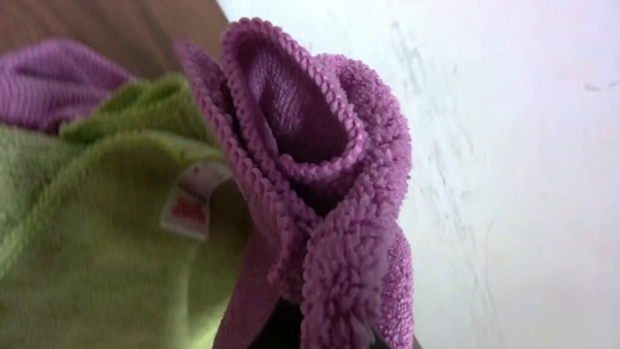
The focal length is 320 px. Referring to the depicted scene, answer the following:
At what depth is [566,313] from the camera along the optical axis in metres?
0.512

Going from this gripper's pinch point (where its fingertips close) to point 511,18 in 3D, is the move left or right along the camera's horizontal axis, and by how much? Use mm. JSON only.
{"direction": "right", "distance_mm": 183}

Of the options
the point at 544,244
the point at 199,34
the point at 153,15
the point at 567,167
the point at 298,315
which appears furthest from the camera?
the point at 544,244

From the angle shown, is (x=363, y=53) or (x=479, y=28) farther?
(x=363, y=53)

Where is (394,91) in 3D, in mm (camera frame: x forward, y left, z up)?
(356, -93, 95)

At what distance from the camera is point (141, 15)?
0.817ft

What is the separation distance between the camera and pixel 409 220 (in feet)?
1.553

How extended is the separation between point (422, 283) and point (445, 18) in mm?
438

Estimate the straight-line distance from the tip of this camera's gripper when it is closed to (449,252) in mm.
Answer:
461

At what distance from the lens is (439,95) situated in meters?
0.345

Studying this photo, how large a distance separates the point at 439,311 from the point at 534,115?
0.426 meters

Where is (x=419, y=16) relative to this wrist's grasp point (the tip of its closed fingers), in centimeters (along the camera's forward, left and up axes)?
(20.7, -10.5, 18.7)

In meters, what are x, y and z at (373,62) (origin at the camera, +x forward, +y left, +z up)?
(0.342, -0.066, 0.123)

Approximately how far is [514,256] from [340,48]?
39.1 centimetres

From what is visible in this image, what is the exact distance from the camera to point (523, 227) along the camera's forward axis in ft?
1.394

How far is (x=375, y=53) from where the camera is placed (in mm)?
335

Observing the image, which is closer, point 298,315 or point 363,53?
point 298,315

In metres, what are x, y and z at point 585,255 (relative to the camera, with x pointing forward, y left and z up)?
(0.427, -0.375, -0.110)

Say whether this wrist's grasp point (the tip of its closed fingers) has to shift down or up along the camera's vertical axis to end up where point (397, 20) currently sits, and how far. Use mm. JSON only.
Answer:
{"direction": "up", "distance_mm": 187}

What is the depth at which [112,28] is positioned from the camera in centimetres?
22.8

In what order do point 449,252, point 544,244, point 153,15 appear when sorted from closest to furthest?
1. point 153,15
2. point 544,244
3. point 449,252

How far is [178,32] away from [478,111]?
1.030 ft

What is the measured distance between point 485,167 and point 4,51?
0.443 meters

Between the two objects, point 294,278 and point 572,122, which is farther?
point 572,122

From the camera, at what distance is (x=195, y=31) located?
291 millimetres

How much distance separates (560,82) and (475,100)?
0.249 ft

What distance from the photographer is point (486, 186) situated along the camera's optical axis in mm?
402
